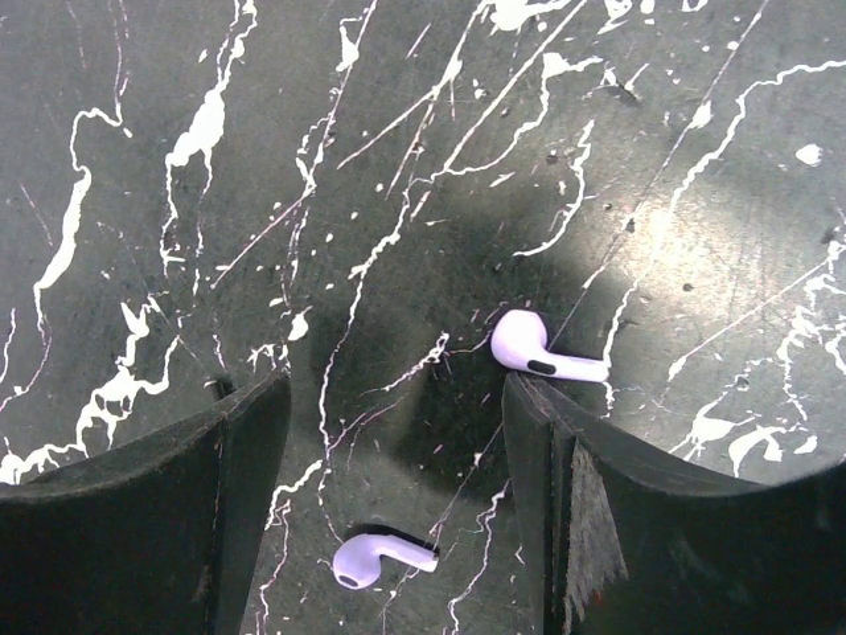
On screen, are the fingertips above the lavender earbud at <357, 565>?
yes
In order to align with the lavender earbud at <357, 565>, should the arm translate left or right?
left
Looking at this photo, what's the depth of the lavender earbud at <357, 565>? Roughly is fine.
about 16cm
